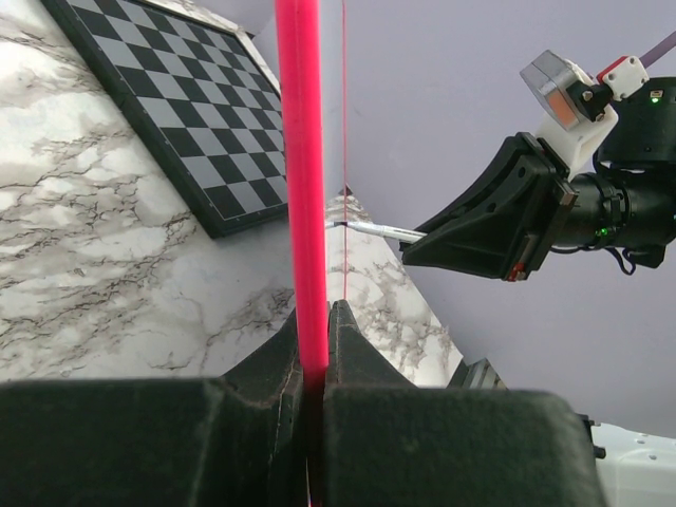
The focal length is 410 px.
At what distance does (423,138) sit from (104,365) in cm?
58.7

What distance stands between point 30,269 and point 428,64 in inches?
24.57

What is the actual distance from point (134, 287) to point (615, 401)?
695mm

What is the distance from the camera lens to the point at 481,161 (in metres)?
0.656

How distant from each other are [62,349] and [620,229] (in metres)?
0.383

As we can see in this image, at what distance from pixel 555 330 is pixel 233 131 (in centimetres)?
56.2

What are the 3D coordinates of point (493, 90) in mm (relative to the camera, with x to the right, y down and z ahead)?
(235, -259, 632)

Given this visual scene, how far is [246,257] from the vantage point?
404 millimetres

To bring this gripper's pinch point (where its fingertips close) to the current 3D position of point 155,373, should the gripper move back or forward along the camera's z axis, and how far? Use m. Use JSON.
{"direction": "forward", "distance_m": 0.120}

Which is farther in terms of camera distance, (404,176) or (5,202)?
(404,176)

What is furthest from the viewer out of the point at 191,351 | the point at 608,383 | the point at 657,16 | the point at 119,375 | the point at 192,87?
the point at 608,383

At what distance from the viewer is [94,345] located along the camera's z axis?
0.250 m

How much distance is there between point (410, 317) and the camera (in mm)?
605

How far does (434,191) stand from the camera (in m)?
0.696

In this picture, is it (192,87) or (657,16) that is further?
(657,16)

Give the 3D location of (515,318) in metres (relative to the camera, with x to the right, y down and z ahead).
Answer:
(0.288, 0.099, 0.678)

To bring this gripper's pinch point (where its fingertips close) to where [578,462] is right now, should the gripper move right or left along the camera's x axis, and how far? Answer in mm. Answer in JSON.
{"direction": "right", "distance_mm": 24}

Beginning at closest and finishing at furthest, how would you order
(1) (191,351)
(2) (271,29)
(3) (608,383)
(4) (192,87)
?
(1) (191,351) < (4) (192,87) < (3) (608,383) < (2) (271,29)

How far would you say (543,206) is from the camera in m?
0.291

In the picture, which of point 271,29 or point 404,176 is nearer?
point 404,176

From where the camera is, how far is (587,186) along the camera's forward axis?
0.999 feet

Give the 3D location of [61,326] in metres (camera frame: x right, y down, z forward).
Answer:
(-0.165, 0.040, 0.242)

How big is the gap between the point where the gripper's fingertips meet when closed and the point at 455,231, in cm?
19.8

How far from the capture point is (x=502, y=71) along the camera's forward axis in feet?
2.043

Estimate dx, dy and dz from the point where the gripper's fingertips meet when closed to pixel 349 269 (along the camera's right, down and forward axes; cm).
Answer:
(1.7, -0.4, 39.6)

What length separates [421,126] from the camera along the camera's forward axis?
68.7 cm

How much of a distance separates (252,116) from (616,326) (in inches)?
23.90
